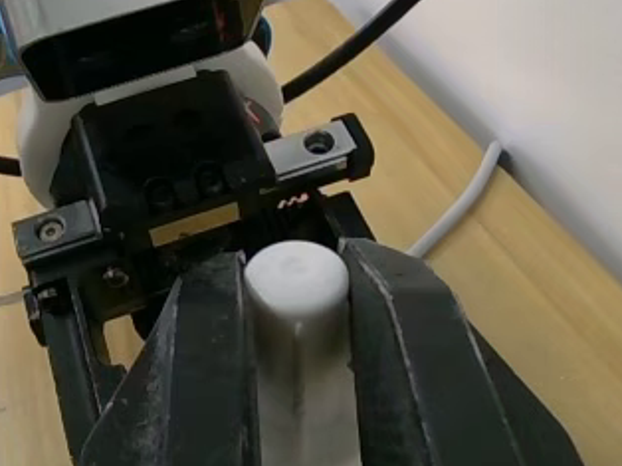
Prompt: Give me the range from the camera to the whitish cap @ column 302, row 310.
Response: around 92 mm

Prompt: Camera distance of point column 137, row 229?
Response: around 148 mm

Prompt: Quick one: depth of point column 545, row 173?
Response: around 427 mm

